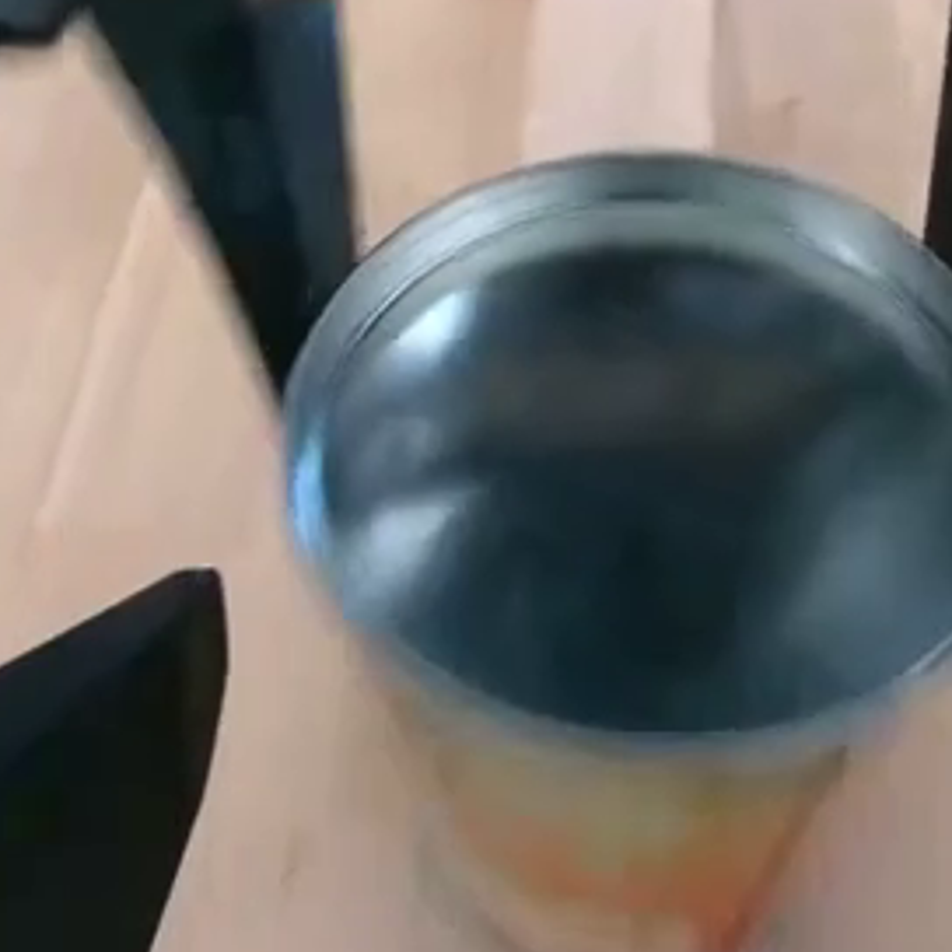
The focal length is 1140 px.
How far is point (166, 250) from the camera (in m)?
0.27
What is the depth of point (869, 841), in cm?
18.5
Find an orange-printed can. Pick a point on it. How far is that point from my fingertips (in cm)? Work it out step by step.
Where the fingertips would meet: pixel (613, 610), depth ≈ 10.9 cm
Orange-printed can: pixel (663, 414), depth ≈ 9.8 cm
Forward = object depth − fingertip depth = 9.8 − 10.9 = -1.1 cm
Right of the fingertips ≈ 0.3 cm
Down from the fingertips ≈ -1.9 cm
Straight-line distance = √(forward² + right² + down²) = √((-1.1)² + 0.3² + (-1.9)²) = 2.2 cm
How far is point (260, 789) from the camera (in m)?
0.20
